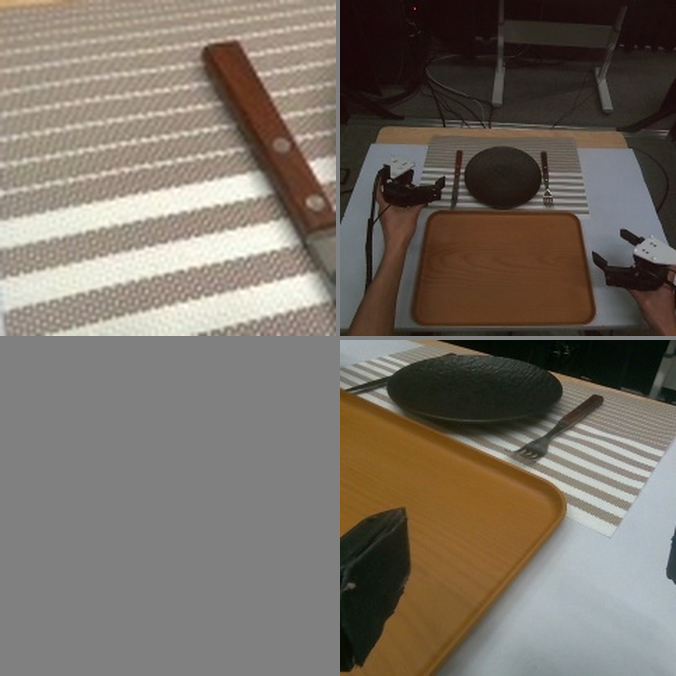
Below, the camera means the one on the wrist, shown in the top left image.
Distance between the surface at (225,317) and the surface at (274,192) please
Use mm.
53 mm
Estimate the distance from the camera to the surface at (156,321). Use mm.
210 mm
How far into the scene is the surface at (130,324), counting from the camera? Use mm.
209 mm
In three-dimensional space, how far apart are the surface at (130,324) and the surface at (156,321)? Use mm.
8 mm
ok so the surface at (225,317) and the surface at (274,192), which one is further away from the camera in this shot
The surface at (274,192)
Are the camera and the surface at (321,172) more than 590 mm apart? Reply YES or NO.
NO
